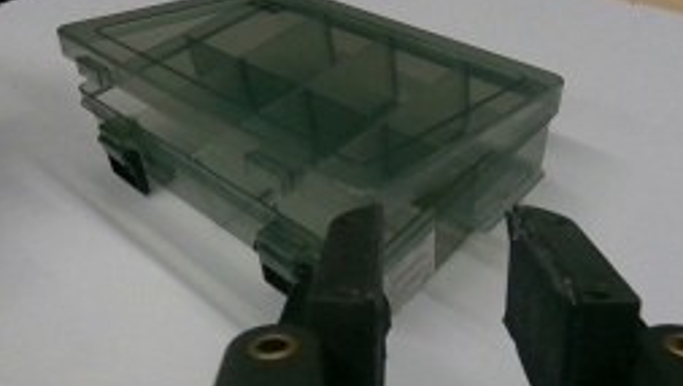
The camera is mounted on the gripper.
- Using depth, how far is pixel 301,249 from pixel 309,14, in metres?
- approximately 0.18 metres
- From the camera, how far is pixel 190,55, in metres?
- approximately 0.32 metres
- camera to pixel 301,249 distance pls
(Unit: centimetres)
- approximately 21 centimetres
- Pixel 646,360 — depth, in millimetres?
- approximately 66 millimetres
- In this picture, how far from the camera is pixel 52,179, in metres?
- approximately 0.32 metres
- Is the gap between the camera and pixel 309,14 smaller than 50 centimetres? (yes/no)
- yes
